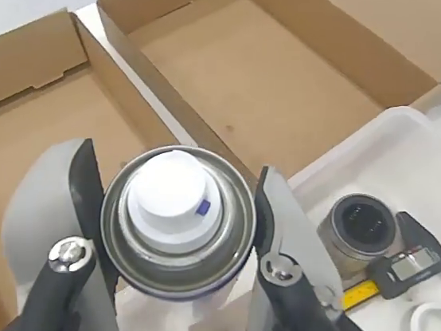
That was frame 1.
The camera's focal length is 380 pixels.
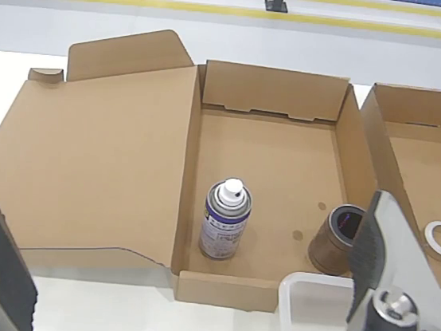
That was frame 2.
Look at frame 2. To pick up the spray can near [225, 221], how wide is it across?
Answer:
Best guess: 40 mm.
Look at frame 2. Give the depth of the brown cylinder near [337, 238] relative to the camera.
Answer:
374 mm.
